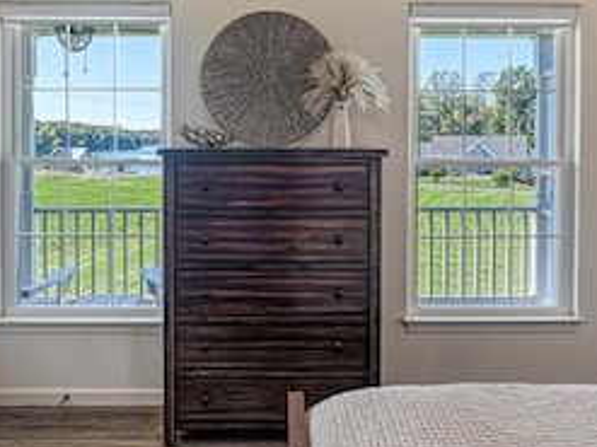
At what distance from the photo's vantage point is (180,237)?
122 inches

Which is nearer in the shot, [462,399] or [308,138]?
[462,399]

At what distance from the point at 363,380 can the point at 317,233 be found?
721 millimetres

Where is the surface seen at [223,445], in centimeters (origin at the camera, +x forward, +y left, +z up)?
(324, 36, -102)

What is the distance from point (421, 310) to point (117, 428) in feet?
5.53

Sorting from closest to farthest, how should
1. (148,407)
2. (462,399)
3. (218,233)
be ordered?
(462,399)
(218,233)
(148,407)

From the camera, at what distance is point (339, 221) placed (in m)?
3.13

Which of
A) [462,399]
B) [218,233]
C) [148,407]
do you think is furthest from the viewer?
[148,407]

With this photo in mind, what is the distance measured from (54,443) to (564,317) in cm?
268

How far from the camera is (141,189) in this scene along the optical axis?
364 cm

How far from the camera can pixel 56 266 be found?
3.72m

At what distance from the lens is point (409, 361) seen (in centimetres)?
368

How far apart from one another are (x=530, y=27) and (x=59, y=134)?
266cm

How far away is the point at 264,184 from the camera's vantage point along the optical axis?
122 inches

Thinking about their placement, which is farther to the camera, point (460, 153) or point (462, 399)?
point (460, 153)

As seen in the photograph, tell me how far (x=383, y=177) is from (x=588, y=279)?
1.25 m

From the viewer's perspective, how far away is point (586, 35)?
11.4 ft

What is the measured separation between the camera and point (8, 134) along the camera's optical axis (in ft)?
11.7

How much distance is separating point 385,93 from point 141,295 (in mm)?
1735

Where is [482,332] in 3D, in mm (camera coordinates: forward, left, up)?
(3689, -985, -564)

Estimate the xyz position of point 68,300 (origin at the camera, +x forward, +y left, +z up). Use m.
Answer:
(3.73, 1.28, -0.41)

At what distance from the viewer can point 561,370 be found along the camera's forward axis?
373cm
